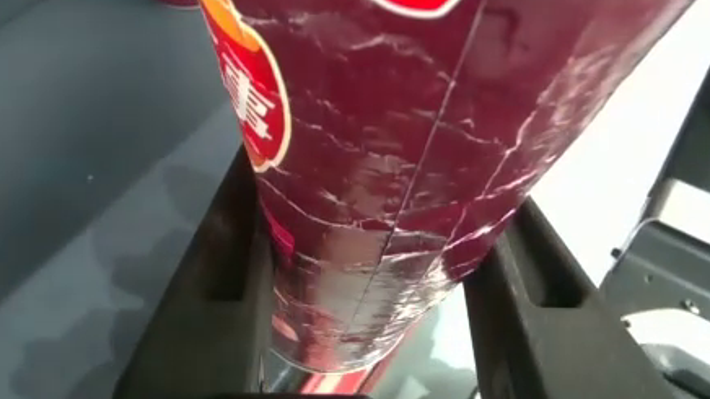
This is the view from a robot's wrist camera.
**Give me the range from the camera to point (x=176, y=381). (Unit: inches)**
About 2.6 in.

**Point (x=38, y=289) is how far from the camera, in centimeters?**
About 26.6 cm.

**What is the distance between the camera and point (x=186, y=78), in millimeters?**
About 337 mm.

